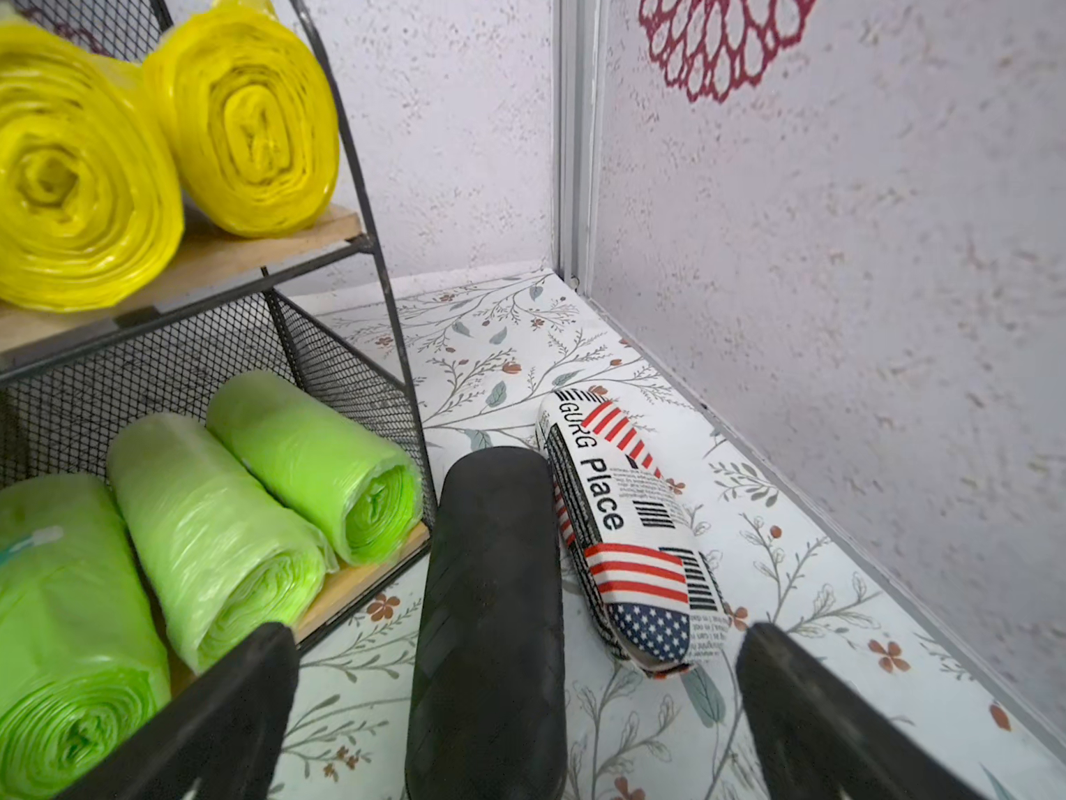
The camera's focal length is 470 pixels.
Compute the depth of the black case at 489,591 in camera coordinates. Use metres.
0.192 m
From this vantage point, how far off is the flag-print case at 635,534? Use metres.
0.217 m
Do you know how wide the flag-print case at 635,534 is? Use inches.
2.4 in
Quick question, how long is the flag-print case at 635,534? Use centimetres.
15.3 cm
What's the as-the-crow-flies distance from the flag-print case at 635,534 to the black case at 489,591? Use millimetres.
72 mm
